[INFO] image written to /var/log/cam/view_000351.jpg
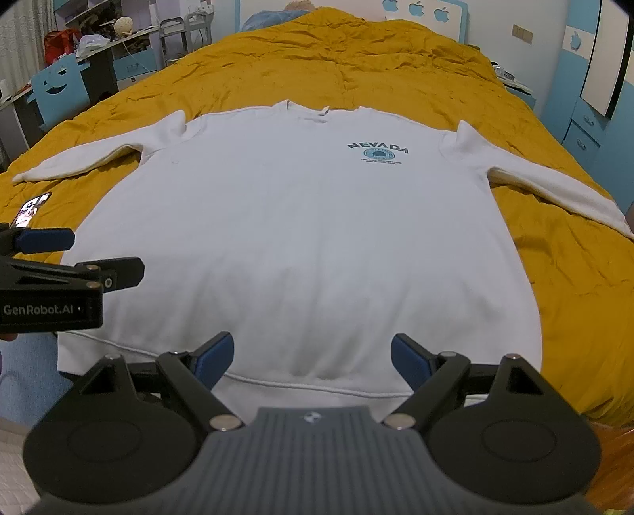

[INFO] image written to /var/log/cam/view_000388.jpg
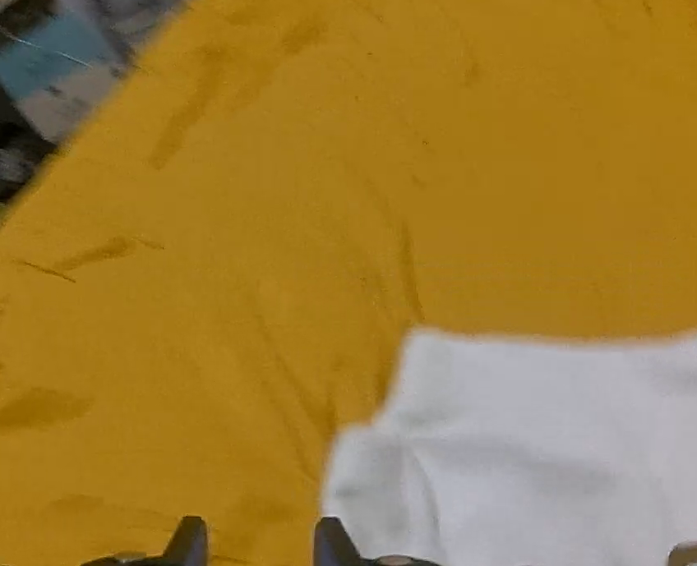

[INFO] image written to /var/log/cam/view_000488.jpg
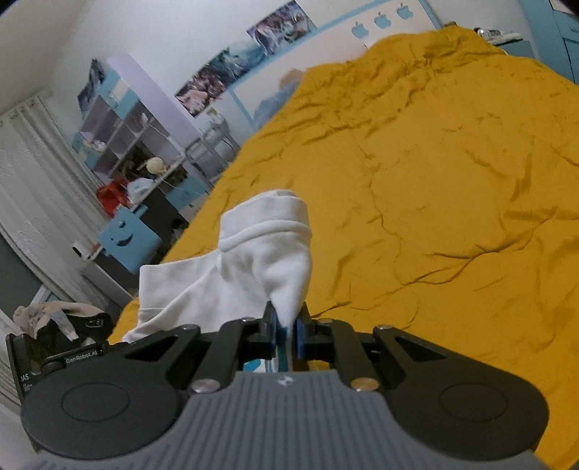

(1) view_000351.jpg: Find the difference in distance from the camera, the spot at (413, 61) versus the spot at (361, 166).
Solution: 59.9 centimeters
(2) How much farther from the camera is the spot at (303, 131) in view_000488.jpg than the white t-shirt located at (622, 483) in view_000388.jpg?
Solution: 92.7 centimeters
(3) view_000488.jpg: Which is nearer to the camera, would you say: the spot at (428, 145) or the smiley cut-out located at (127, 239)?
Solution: the spot at (428, 145)
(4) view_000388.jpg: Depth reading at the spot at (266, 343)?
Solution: 36.5 centimeters
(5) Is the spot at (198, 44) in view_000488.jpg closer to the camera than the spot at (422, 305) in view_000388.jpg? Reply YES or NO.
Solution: NO
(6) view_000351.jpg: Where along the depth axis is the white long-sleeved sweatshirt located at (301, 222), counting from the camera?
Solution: 28.4 centimeters
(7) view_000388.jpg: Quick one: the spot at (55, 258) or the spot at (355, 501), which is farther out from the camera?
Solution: the spot at (55, 258)
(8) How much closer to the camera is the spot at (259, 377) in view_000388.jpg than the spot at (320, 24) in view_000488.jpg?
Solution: 100.7 centimeters
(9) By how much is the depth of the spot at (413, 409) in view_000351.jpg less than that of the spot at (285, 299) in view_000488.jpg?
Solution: 6.5 centimeters
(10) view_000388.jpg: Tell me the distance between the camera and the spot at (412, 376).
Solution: 29.2 centimeters
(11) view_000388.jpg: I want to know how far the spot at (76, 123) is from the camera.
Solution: 175.7 centimeters
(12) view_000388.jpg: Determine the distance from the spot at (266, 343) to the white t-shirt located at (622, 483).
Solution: 21.8 centimeters
